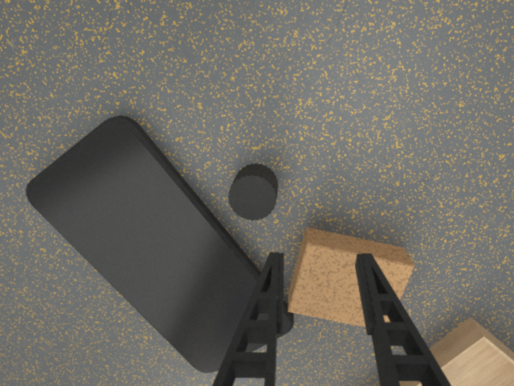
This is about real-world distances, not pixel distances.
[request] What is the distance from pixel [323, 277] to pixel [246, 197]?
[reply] 5.8 centimetres
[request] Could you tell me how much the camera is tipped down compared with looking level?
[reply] 69 deg
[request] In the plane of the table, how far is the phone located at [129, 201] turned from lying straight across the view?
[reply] 54 deg
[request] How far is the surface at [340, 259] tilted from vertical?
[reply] 90 deg
